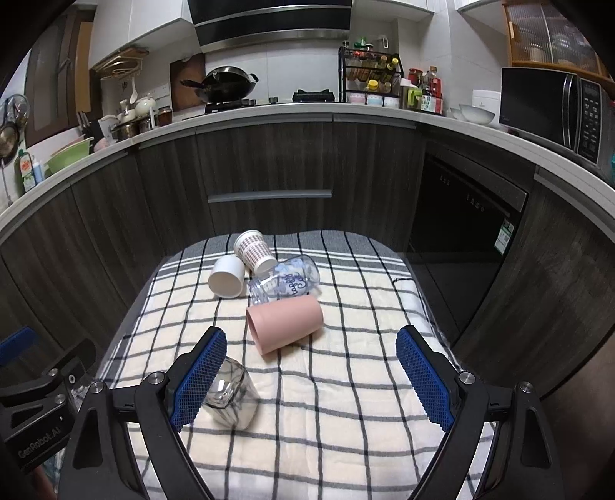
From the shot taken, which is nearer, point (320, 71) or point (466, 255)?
point (466, 255)

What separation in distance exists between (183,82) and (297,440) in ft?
4.054

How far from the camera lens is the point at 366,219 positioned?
111.4cm

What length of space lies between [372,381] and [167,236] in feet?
4.318

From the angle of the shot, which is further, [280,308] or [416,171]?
[416,171]

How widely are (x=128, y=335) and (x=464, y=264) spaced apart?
36.52 inches

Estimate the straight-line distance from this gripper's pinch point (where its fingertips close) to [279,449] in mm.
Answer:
222

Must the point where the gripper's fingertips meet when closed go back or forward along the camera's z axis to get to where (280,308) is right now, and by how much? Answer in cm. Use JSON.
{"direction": "forward", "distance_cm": 21.0}

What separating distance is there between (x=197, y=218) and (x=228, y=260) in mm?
833

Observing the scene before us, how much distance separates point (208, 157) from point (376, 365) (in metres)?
1.045

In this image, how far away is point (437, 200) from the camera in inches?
31.88

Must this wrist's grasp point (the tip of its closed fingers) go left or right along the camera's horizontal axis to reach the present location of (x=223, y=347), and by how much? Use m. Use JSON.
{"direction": "left", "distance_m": 0.044}

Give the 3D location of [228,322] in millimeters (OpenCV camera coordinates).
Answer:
(-148, 105, 400)

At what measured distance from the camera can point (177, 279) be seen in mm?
494

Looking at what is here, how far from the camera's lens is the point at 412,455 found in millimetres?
204

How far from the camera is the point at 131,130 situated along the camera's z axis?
3.589 ft

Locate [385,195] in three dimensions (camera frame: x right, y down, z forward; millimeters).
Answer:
(352, -323, 1034)

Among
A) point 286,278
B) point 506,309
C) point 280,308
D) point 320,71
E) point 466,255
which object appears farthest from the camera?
point 320,71

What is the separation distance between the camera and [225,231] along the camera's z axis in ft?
3.833

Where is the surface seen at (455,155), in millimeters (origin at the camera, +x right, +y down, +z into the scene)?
(494, -369, 627)

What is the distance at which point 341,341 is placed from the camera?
1.207 feet

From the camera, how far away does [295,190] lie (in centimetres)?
103.8

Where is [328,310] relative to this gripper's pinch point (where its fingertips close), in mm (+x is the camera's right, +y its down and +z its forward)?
(33, 48, 292)

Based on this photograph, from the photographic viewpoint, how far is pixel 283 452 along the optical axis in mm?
224

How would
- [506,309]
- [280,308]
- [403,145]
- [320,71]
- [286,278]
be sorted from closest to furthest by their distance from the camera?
1. [280,308]
2. [286,278]
3. [506,309]
4. [403,145]
5. [320,71]

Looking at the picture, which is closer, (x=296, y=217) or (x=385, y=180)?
(x=385, y=180)

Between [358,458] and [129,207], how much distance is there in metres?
1.304
